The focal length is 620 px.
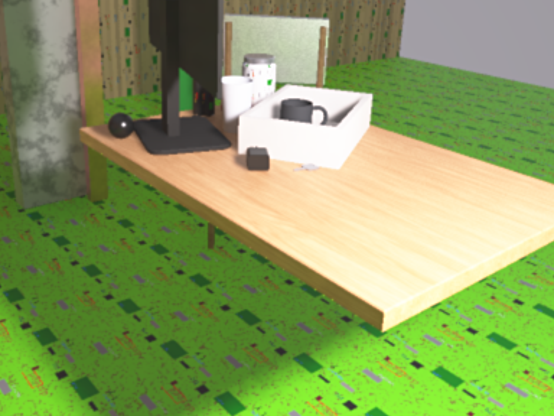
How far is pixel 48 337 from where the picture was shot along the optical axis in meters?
1.884

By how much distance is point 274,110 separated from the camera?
1.341m

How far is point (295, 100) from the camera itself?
4.293 feet

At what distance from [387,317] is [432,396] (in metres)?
1.109

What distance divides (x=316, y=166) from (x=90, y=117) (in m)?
1.734

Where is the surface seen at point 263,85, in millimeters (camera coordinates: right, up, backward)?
(-31, 279, -1404)

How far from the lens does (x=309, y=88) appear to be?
4.637 feet

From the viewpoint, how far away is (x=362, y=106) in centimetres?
129.3

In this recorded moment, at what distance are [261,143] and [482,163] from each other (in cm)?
42.9

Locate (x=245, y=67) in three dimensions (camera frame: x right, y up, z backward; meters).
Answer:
(-0.071, 0.321, -1.397)

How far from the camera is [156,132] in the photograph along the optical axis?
4.193 feet

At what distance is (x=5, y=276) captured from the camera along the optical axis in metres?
2.178

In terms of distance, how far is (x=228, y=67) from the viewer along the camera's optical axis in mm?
2518

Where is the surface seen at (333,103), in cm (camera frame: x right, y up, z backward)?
(12.9, 23.9, -140.8)

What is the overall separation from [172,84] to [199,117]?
7.19 inches

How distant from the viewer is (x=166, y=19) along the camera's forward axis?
1.158 meters
